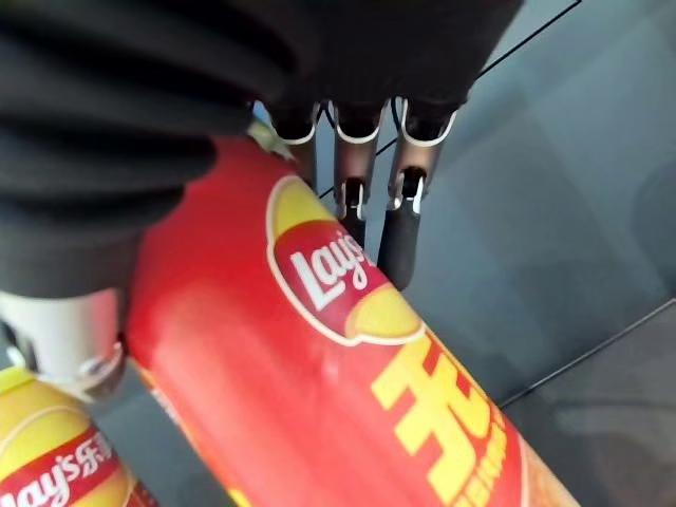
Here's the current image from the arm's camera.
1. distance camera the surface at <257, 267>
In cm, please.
7.5 centimeters
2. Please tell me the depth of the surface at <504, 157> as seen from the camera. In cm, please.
26.9 centimeters
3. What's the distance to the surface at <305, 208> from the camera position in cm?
8.7 centimeters
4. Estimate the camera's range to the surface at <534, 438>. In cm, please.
25.9 centimeters
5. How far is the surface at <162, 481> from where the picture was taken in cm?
33.2 centimeters
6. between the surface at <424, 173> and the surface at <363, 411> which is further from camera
the surface at <424, 173>
